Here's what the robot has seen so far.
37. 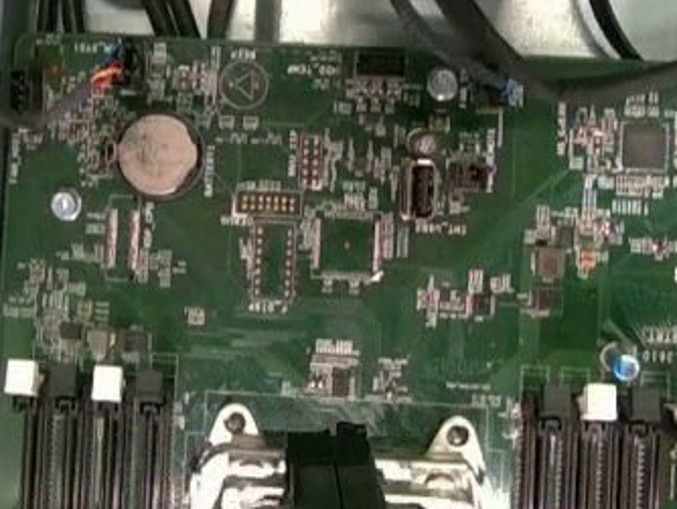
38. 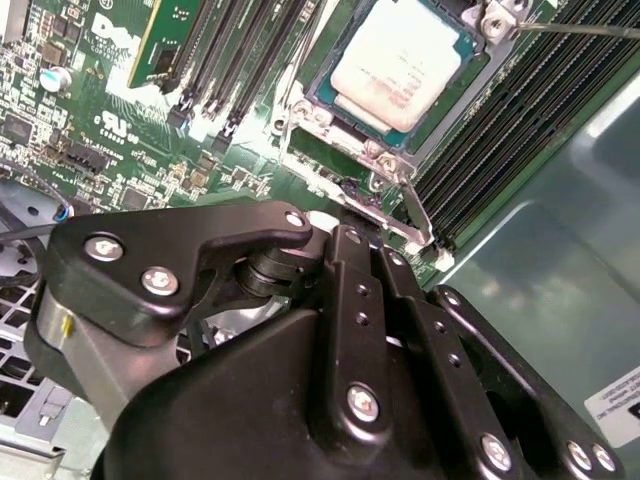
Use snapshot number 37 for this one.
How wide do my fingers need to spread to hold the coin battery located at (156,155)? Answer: 2.0 centimeters
